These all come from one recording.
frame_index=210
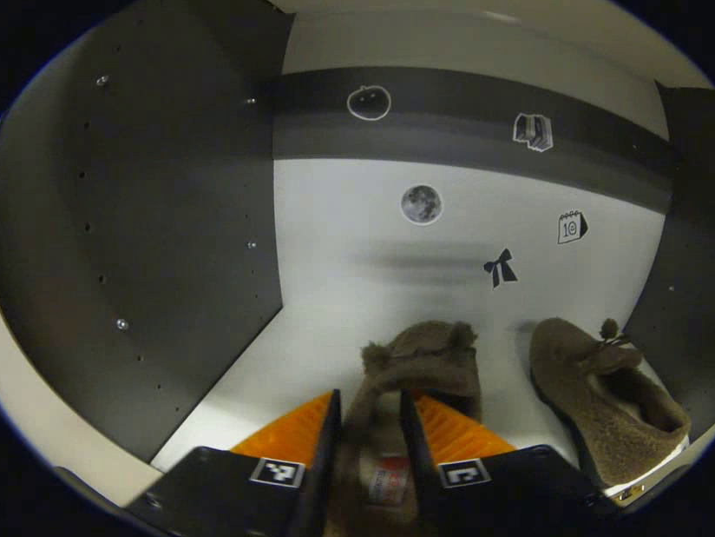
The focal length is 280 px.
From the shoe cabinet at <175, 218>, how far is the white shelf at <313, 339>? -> That's roughly 201 mm.
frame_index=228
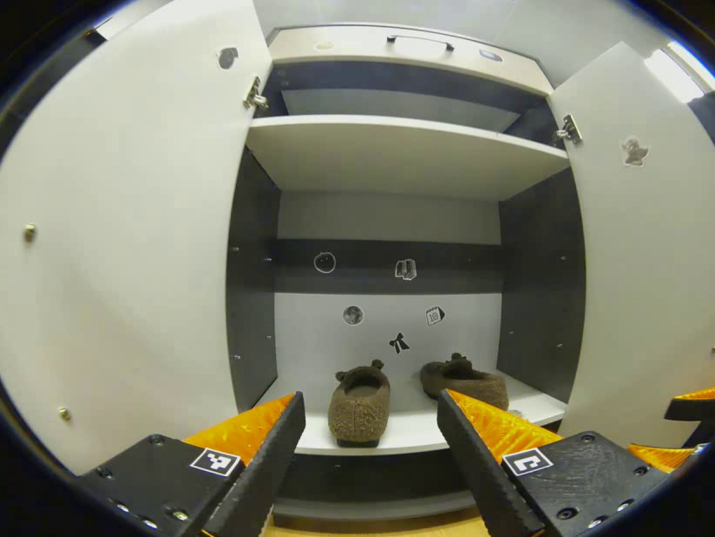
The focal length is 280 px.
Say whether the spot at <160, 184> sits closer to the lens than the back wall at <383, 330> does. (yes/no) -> yes
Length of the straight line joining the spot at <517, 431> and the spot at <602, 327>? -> They're about 299 mm apart.
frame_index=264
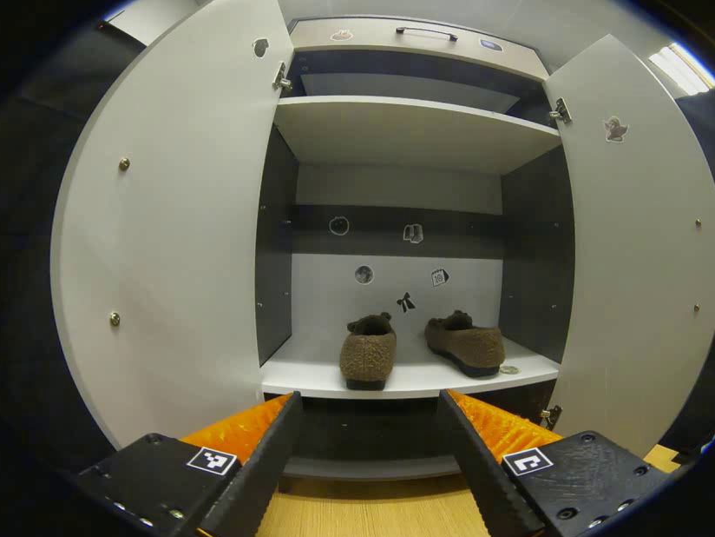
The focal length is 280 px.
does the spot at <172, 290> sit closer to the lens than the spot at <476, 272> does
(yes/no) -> yes
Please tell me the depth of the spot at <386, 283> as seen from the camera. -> Close to 603 mm.
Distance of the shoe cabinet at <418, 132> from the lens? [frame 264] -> About 421 mm.
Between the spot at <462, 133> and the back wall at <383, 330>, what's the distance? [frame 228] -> Just about 426 mm.
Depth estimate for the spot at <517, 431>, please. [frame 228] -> I'd say 85 mm.
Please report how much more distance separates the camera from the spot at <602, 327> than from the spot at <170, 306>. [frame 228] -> Depth difference is 75 mm.
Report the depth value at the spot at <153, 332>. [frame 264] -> It's 140 mm away.
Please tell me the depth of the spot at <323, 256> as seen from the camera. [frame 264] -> Approximately 604 mm.
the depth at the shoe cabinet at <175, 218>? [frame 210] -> It's about 149 mm away.
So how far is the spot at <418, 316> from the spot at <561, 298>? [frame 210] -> 181 mm
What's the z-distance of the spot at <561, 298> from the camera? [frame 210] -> Its depth is about 264 mm.
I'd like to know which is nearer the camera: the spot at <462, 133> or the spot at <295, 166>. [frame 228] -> The spot at <462, 133> is closer.
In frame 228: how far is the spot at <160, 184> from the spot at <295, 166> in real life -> Straight line: 310 mm.
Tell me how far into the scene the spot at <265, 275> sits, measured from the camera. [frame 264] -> About 400 mm.
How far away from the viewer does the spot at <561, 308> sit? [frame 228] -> 354 mm from the camera.
